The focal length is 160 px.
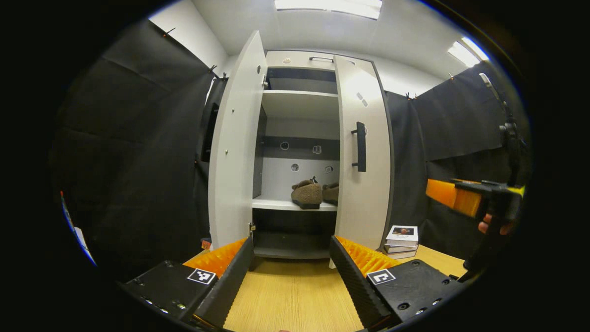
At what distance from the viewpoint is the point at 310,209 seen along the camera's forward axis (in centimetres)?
45.1

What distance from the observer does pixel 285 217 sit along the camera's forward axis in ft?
2.234

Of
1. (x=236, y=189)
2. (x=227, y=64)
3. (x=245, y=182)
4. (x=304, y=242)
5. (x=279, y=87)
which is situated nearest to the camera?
(x=236, y=189)

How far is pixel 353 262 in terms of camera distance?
91 millimetres

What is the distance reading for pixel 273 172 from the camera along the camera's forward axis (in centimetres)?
74.1

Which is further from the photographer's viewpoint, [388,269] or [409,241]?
[409,241]

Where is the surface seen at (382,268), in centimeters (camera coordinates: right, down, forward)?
(6.0, 8.0, 7.5)

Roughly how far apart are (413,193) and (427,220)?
31.6 cm

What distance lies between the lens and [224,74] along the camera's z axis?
0.950 metres

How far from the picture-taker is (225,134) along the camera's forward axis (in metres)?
0.263

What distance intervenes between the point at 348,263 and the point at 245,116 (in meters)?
0.397

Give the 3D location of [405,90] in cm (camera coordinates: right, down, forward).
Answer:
(120.6, -94.6, 122.9)

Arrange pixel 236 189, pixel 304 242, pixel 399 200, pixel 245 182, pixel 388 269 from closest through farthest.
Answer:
pixel 388 269, pixel 236 189, pixel 245 182, pixel 304 242, pixel 399 200

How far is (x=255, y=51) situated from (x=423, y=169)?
1327 mm

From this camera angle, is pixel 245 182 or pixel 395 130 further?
pixel 395 130

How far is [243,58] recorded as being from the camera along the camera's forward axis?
0.268m

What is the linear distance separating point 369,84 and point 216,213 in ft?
2.039

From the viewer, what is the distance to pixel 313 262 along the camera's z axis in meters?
0.517

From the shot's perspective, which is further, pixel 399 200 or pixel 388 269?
pixel 399 200

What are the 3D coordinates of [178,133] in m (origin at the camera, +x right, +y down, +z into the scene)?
(-0.610, -0.196, 0.650)

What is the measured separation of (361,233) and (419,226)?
1.031m

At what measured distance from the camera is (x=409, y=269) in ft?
0.187

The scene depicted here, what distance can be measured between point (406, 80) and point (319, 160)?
68.99 inches
